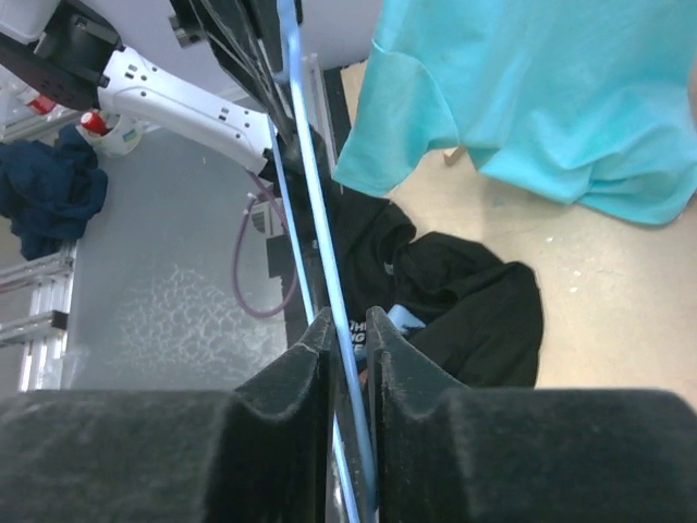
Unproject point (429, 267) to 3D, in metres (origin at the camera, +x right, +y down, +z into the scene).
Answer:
(0.095, 0.000, 0.551)

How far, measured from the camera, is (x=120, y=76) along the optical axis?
44.7 centimetres

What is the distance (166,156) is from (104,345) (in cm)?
35.4

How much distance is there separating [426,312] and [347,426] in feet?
0.56

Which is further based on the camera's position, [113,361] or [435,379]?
[113,361]

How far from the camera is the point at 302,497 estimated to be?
69 millimetres

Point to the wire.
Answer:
(310, 175)

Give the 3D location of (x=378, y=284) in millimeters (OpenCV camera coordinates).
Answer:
(29, 22, 548)

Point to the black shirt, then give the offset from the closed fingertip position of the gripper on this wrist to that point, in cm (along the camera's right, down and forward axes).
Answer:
[457, 295], offset (11.6, 1.6, 33.3)

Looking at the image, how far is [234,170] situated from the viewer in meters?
0.73

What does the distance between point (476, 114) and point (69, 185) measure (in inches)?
27.63

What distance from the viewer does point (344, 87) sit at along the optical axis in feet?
2.43

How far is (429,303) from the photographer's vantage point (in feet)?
1.66

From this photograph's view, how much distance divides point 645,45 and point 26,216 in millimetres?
919

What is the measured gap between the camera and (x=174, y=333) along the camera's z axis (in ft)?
2.14

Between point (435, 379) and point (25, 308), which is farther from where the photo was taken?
point (25, 308)

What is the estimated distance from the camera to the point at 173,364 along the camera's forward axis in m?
0.63

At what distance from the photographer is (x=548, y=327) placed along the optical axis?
51.3cm
